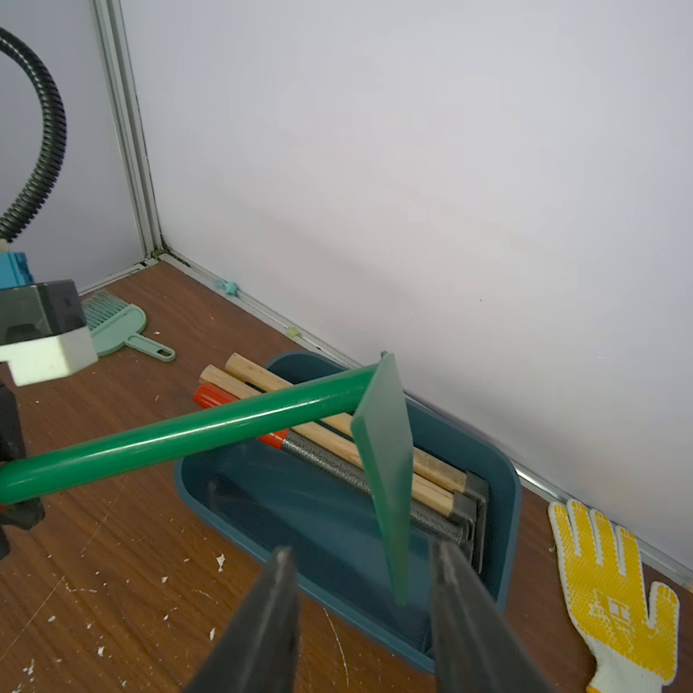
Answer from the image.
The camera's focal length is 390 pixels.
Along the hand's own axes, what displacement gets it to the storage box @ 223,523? left by 0.136 metres, down by 0.228 metres, forward by 0.210 metres
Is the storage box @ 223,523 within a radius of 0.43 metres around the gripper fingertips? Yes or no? yes
